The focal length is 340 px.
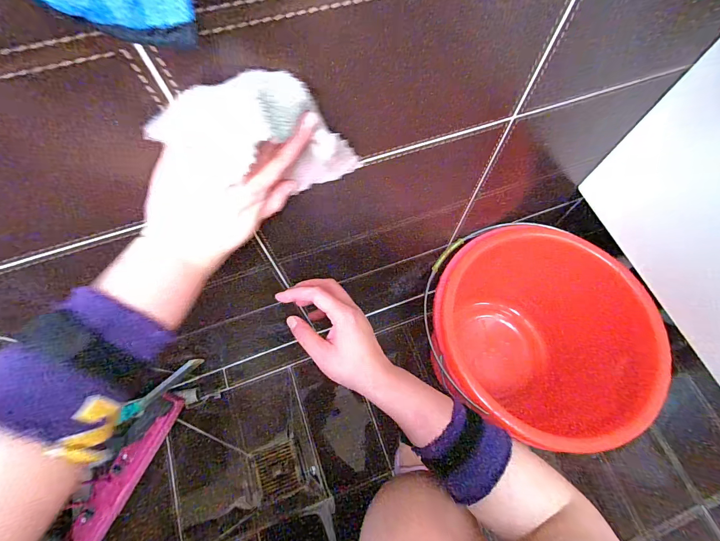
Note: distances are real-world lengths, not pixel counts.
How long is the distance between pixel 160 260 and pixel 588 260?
648mm

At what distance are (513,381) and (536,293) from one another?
0.709ft

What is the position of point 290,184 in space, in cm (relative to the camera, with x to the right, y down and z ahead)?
(-6.3, -7.9, 31.4)

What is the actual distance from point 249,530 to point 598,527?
708mm

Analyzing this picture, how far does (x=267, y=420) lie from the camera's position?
0.817 meters

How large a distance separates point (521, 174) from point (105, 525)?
1.065 metres

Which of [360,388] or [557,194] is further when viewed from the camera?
[557,194]

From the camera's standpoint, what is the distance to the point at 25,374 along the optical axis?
0.656 ft

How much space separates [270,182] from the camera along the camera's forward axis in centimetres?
28.7

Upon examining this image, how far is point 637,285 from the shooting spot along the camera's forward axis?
0.531 metres

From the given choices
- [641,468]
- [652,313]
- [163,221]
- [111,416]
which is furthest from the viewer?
[641,468]

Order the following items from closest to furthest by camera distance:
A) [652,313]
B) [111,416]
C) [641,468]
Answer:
1. [111,416]
2. [652,313]
3. [641,468]

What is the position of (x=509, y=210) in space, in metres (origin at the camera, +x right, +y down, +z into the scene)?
(0.298, -0.120, 0.664)

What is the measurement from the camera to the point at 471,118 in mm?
342

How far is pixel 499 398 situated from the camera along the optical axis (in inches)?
31.09

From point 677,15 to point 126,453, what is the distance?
1.116 metres

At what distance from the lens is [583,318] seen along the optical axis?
0.651 metres

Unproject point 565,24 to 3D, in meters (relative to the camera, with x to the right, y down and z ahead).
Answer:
(0.169, -0.202, 0.273)

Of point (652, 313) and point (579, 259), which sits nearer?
point (652, 313)

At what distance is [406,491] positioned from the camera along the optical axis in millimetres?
358

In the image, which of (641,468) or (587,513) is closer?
(587,513)

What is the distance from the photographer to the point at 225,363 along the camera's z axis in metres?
0.829

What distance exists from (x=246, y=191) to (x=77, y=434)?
0.622ft
